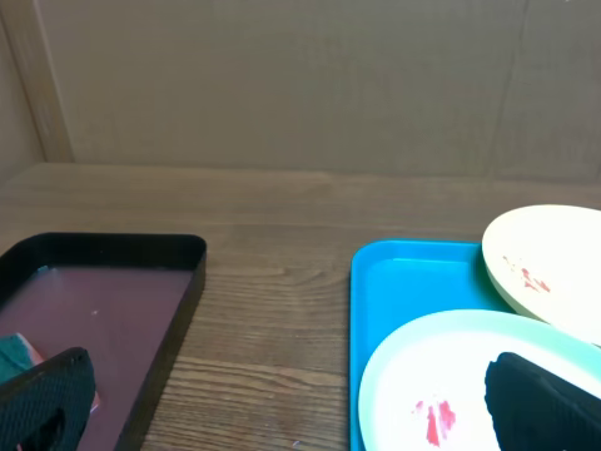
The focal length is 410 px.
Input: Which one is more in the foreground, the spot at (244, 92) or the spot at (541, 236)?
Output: Should be the spot at (541, 236).
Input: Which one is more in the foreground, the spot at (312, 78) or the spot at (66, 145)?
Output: Should be the spot at (312, 78).
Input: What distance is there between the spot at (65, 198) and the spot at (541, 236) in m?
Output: Close to 0.586 meters.
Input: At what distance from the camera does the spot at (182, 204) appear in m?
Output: About 0.531 meters from the camera.
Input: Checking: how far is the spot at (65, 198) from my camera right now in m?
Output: It's roughly 0.553 meters from the lens.
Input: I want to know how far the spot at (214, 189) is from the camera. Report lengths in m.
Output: Close to 0.568 meters.
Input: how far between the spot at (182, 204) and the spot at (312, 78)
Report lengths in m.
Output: Around 0.249 meters.
